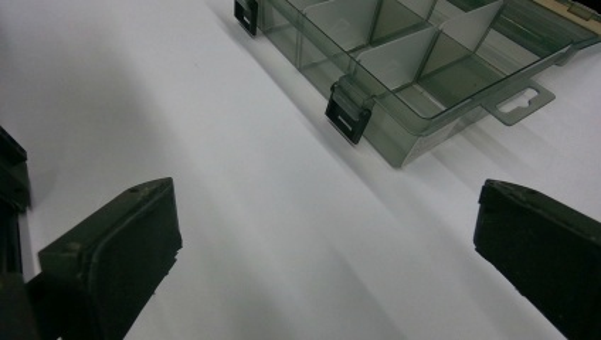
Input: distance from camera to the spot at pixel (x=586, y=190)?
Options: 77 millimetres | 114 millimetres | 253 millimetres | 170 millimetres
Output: 170 millimetres
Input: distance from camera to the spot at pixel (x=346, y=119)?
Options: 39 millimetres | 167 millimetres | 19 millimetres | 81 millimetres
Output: 167 millimetres
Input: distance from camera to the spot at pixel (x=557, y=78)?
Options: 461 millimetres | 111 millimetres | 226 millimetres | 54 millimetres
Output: 226 millimetres
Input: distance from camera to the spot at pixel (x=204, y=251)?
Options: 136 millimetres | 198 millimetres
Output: 136 millimetres
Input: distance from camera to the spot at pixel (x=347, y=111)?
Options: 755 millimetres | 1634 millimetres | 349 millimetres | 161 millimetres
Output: 161 millimetres
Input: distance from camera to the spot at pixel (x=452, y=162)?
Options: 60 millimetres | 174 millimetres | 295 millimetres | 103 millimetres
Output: 174 millimetres
